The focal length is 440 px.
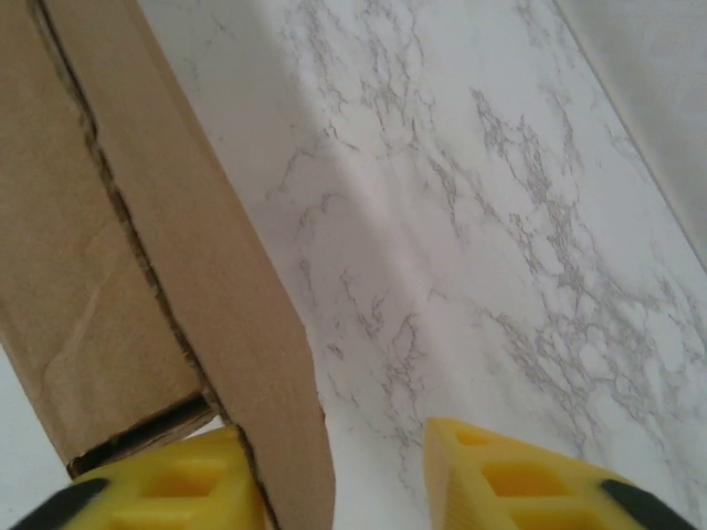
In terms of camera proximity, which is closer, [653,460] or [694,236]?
[653,460]

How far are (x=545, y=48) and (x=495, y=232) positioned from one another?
0.734 ft

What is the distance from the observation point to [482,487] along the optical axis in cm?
6.1

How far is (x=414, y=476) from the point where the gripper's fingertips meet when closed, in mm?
213

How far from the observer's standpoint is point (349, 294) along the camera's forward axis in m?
0.292

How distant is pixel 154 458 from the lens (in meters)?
0.070

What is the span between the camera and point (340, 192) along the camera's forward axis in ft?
1.010

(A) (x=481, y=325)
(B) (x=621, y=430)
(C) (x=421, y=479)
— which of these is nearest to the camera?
(C) (x=421, y=479)

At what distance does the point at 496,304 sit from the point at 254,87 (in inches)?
9.40

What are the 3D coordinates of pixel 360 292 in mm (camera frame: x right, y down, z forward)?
(5, 16, 295)

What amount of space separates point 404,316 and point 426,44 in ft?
0.785

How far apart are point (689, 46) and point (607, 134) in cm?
9.9

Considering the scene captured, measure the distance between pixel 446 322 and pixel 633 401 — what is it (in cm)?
19.1

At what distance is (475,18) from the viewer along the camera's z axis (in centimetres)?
40.6

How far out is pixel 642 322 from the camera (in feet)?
1.283

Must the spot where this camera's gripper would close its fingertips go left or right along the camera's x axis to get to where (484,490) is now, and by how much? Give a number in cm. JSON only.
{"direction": "right", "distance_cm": 1.8}

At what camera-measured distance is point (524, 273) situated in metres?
0.353

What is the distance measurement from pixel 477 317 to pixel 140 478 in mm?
290

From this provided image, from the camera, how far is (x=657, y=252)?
423 mm

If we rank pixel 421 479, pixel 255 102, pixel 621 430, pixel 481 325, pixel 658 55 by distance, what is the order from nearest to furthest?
pixel 421 479 → pixel 255 102 → pixel 481 325 → pixel 621 430 → pixel 658 55

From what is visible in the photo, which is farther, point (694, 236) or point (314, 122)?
point (694, 236)

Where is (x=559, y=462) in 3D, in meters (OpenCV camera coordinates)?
(0.033, 0.031, 0.069)

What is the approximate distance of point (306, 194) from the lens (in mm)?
298

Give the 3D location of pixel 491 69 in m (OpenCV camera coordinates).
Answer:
(0.126, -0.183, 0.396)

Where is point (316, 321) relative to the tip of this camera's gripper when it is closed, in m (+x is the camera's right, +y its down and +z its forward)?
(-0.024, -0.002, 0.186)

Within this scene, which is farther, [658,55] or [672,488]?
[658,55]

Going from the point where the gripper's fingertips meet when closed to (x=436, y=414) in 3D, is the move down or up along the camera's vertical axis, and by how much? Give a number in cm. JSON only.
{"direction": "down", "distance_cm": 6.3}
